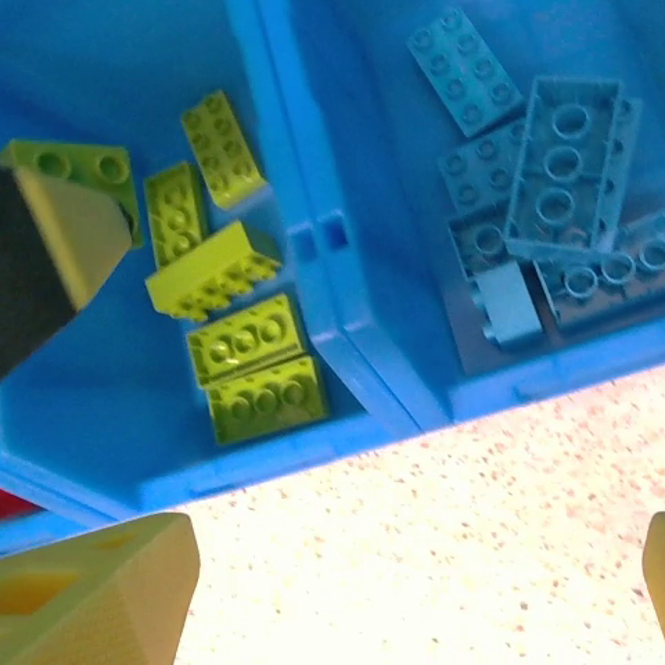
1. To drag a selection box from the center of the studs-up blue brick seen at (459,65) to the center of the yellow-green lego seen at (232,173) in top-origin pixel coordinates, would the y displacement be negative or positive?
positive
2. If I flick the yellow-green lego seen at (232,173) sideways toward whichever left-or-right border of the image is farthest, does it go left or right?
right
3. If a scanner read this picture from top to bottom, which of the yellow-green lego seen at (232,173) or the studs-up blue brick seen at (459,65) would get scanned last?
the yellow-green lego
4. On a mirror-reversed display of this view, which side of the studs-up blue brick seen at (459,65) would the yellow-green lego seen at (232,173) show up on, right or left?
right
